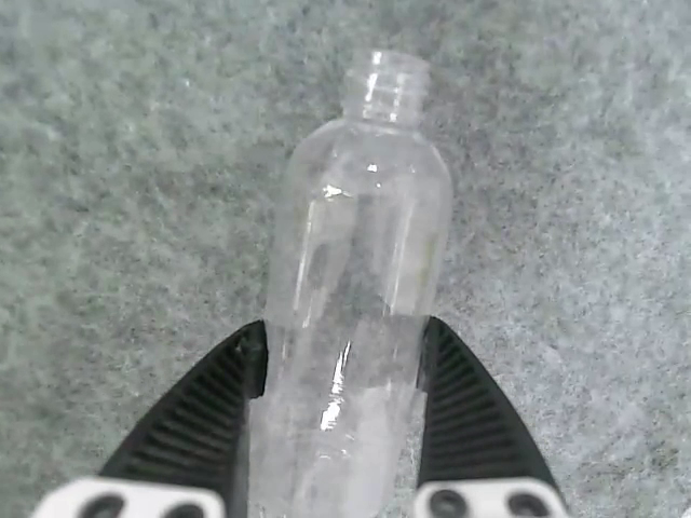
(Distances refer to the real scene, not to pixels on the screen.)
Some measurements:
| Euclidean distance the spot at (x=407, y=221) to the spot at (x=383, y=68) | 4.2 cm |
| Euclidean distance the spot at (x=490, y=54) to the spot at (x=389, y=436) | 11.7 cm |
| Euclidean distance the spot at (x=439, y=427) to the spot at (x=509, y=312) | 7.4 cm |
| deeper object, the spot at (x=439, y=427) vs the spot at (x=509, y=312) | the spot at (x=509, y=312) |
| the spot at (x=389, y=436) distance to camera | 14.9 cm |
